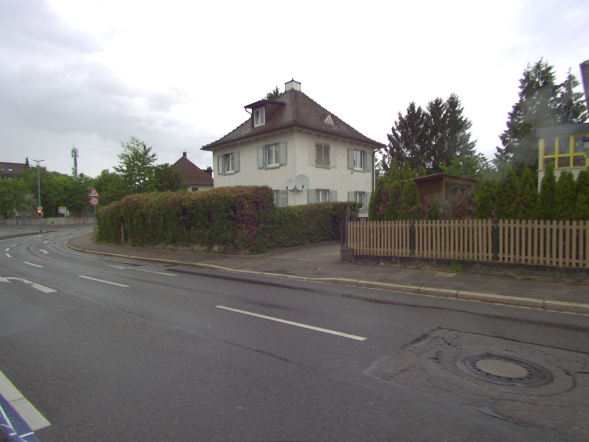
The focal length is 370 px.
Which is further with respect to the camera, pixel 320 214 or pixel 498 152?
pixel 498 152

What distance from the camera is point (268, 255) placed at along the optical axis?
45.6ft

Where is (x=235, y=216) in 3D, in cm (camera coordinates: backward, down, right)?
(-1431, -16, -233)

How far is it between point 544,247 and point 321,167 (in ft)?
48.0

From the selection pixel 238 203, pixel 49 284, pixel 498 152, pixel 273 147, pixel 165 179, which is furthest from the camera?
pixel 498 152

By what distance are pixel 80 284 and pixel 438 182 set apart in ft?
34.0

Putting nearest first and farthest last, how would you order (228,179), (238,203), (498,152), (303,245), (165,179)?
(238,203) → (303,245) → (228,179) → (165,179) → (498,152)

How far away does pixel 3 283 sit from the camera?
9.72 metres

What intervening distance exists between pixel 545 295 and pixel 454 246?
3.50 meters

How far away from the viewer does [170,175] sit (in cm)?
3300

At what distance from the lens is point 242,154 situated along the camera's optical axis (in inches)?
928

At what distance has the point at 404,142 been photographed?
152ft

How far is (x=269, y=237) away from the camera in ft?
48.0

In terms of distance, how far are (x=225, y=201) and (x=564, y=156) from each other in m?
21.5

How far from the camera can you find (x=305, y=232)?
16.4 meters

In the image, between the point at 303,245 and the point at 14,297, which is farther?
the point at 303,245

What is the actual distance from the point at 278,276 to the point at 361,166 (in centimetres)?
1679

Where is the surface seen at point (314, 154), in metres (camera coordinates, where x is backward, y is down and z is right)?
(-21.35, -3.77, 1.15)

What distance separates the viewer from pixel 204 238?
15.6m

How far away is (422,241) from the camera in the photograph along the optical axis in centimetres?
996

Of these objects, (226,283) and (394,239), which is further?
(226,283)

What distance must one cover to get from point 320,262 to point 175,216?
26.2 ft

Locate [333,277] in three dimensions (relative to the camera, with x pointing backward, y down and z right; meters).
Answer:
(-9.07, 1.36, 0.96)
